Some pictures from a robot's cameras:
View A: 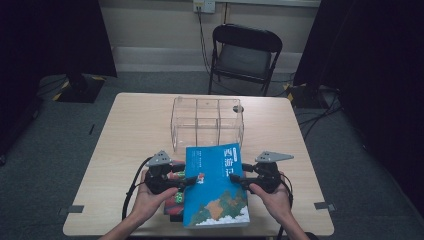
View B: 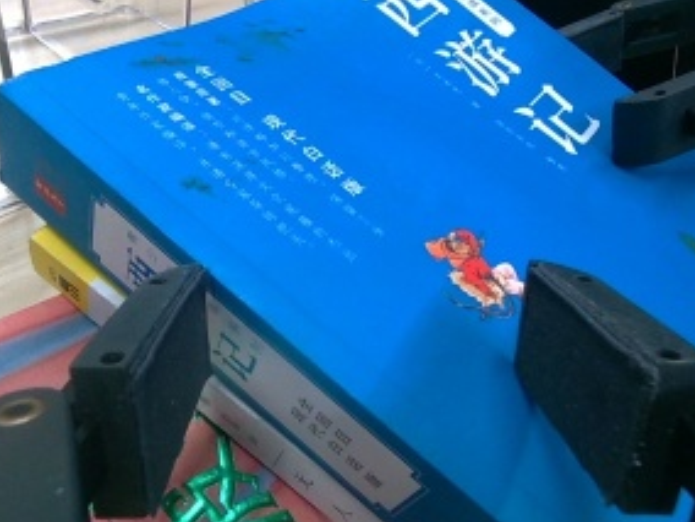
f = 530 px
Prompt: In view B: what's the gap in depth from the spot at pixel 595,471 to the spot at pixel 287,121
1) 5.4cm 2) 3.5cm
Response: 1

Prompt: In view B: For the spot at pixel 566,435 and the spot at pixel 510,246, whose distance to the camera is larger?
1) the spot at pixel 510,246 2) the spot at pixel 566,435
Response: 1

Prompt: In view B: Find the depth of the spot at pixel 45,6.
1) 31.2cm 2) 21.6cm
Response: 1

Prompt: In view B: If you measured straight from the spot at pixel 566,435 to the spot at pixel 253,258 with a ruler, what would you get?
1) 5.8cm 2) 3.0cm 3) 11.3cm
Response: 1

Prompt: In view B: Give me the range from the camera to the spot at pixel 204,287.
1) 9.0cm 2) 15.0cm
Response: 1

